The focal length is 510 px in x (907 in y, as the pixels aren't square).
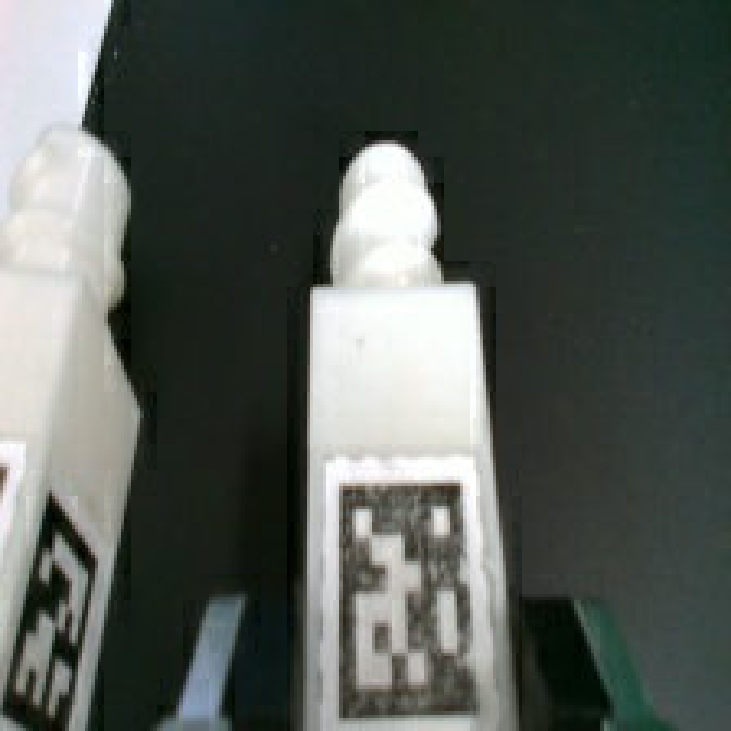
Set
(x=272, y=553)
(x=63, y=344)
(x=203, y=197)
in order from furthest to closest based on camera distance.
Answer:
(x=203, y=197) > (x=272, y=553) > (x=63, y=344)

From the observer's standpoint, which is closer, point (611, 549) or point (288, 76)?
point (611, 549)

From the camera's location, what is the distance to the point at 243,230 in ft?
0.437

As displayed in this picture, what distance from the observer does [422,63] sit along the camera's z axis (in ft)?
0.507

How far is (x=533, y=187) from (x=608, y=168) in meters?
0.022

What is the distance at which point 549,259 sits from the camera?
13.4 cm

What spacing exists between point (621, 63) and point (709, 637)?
0.098 metres

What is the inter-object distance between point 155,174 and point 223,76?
0.027 m

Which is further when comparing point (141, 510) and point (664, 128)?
point (664, 128)

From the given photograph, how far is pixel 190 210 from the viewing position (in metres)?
0.135

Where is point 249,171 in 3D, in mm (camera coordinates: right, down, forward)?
(-33, -29, 139)

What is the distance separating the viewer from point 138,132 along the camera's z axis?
14.2 cm

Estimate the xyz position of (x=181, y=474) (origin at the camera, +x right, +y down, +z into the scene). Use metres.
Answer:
(-0.041, 0.014, 0.112)

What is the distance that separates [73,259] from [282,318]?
4.5cm

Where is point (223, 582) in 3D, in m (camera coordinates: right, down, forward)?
(-0.030, 0.026, 0.106)

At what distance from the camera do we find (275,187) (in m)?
0.138

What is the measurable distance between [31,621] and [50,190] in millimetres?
49

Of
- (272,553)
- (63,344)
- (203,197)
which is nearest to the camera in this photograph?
(63,344)

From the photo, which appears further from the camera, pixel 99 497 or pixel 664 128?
pixel 664 128

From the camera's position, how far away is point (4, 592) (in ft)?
0.245

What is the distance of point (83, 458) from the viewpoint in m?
0.092

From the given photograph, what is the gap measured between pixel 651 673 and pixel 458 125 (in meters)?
0.091

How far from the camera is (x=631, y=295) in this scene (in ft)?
0.432
